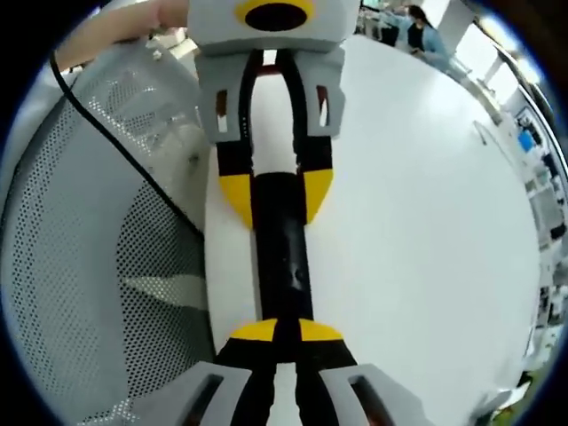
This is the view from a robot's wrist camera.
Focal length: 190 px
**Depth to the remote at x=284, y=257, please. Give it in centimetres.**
13.1 centimetres

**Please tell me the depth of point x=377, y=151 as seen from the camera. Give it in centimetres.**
17.8 centimetres

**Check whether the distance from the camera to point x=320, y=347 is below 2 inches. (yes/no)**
no

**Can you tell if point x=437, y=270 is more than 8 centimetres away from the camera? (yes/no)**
yes

